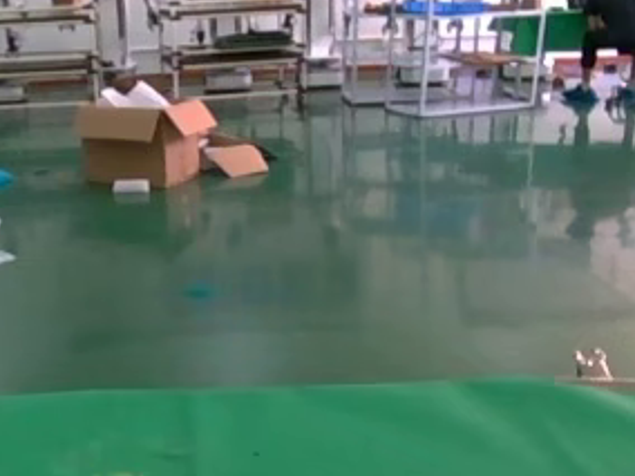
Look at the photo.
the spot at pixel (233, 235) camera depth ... 3.92 m.
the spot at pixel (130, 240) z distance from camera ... 3.79 m.
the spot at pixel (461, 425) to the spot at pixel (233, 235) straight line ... 3.24 m.
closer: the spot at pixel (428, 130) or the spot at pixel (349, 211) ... The spot at pixel (349, 211).
